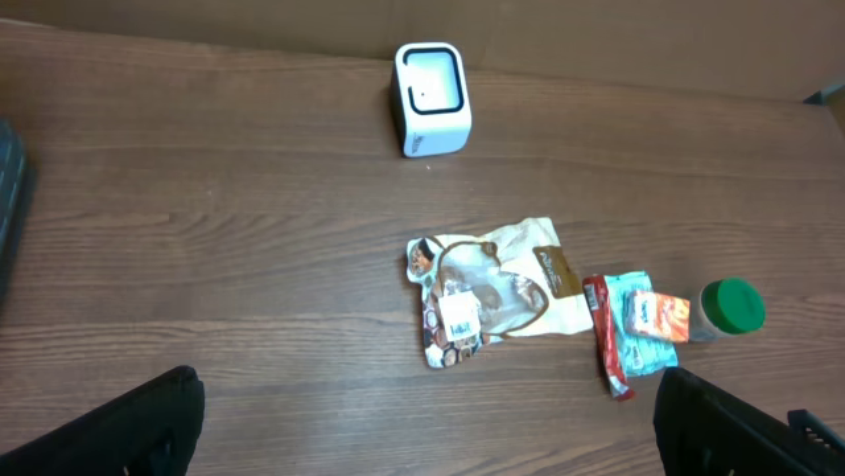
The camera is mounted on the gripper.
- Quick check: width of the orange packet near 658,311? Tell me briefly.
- Looks like 2.1 inches.
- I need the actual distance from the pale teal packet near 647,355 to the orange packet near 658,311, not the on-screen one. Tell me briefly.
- roughly 2.3 inches
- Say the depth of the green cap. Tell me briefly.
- Maybe 20.2 inches.
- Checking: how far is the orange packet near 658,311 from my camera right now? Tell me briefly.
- Its depth is about 20.4 inches.
